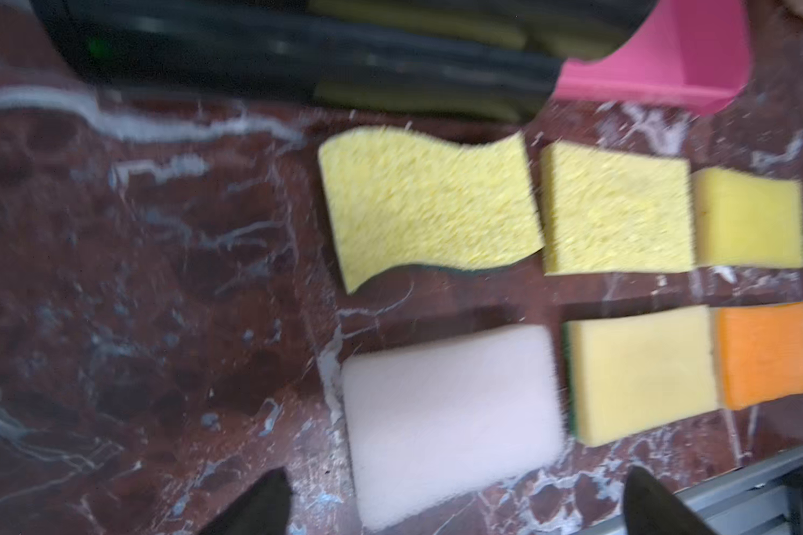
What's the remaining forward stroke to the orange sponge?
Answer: About 17.3 centimeters.
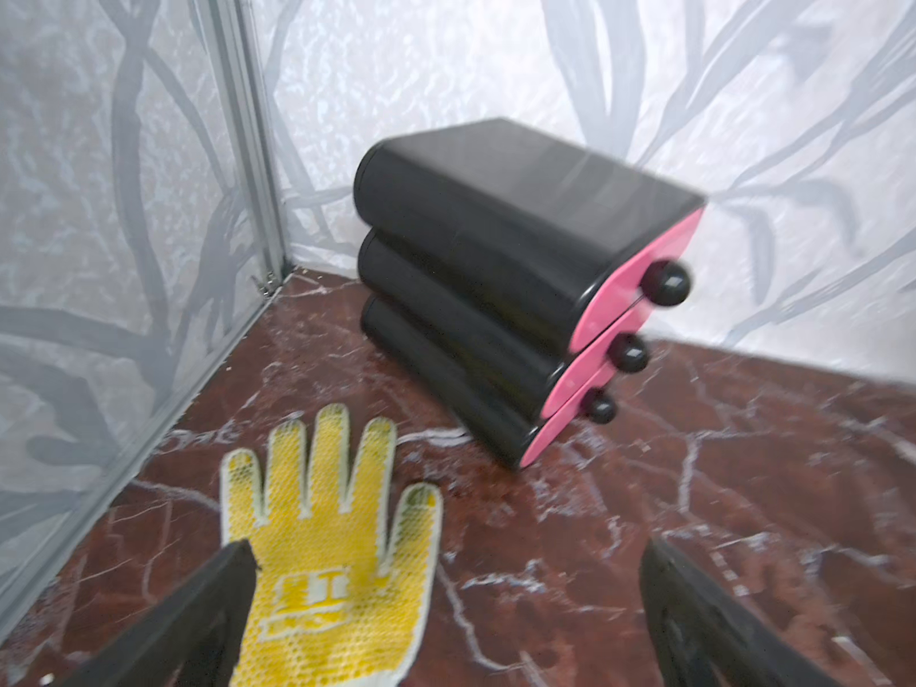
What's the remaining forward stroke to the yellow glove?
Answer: About 7.2 centimeters.
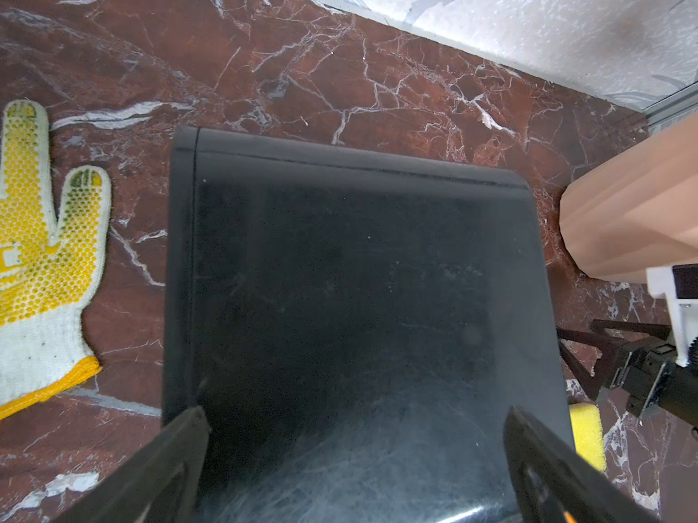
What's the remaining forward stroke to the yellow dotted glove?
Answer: About 13.3 centimeters.
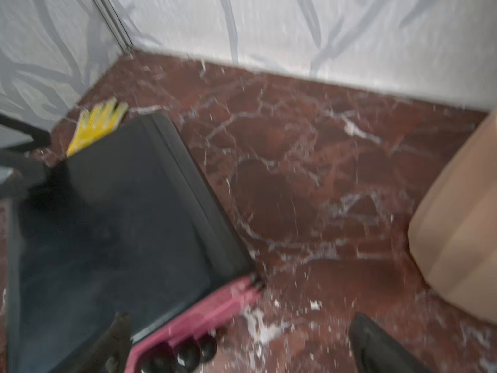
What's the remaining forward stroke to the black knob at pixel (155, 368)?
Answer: About 2.5 centimeters.
